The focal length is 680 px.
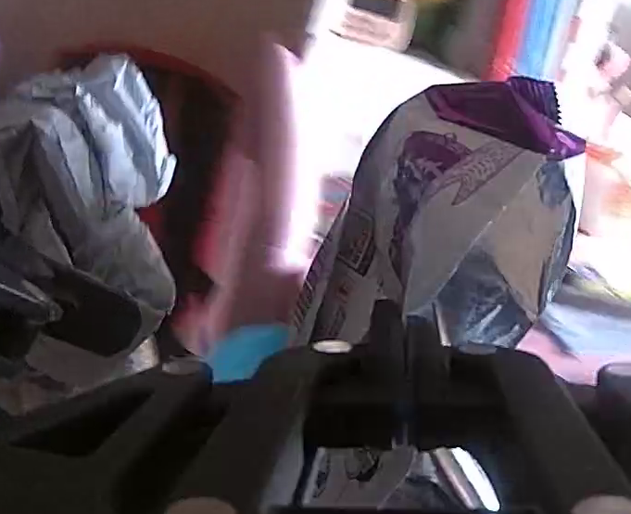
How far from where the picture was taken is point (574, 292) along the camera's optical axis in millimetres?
443

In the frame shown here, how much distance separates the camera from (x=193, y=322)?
87.2 centimetres

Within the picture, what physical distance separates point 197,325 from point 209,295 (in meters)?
0.046

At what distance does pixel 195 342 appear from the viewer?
34.67 inches

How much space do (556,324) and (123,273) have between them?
32.2cm

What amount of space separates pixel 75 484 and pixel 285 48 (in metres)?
0.679

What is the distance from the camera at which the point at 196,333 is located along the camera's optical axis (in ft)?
2.877

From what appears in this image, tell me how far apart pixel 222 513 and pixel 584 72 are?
71.9cm

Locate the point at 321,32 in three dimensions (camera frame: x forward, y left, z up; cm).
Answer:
(65.4, -0.4, 21.7)

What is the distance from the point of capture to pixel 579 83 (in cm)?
68.6

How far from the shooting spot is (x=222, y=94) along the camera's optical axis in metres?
0.817

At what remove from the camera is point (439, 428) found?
97 mm

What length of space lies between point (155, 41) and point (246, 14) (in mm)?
121

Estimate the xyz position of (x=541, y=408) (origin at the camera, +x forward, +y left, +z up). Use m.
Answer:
(0.079, -0.027, -0.019)

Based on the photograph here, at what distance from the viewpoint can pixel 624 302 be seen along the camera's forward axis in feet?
1.477

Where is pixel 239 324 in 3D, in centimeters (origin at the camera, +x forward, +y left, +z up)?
(46.4, 5.1, -4.5)

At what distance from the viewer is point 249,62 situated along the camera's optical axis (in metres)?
0.847
